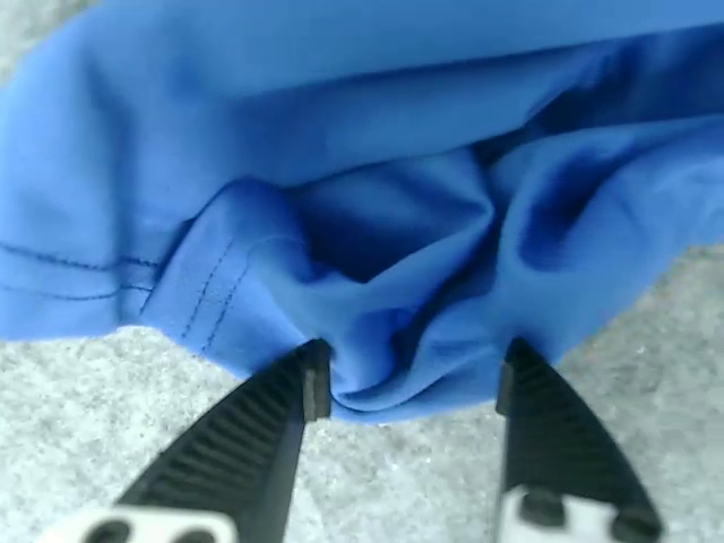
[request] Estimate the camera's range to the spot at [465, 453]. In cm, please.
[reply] approx. 16.6 cm
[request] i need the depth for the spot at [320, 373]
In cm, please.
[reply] approx. 11.8 cm
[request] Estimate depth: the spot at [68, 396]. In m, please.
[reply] approx. 0.153 m
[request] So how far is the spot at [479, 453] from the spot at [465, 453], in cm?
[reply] approx. 0.4 cm
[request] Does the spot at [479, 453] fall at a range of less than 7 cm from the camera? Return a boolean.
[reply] false
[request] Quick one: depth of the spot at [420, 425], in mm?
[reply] approx. 160 mm
